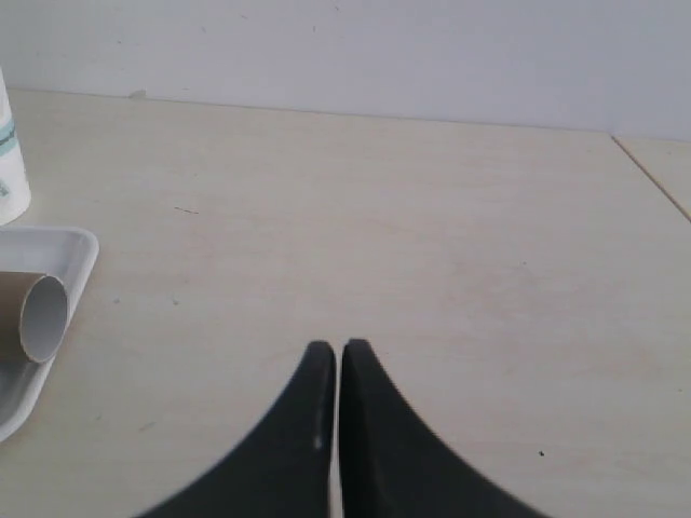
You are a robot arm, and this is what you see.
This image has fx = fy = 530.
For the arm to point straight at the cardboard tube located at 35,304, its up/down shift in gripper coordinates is 7.2 cm down.
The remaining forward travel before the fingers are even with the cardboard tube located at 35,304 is 17.8 cm.
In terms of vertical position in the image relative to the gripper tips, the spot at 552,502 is further down.
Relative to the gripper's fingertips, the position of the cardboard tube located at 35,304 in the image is higher.
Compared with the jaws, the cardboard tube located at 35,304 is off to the left.
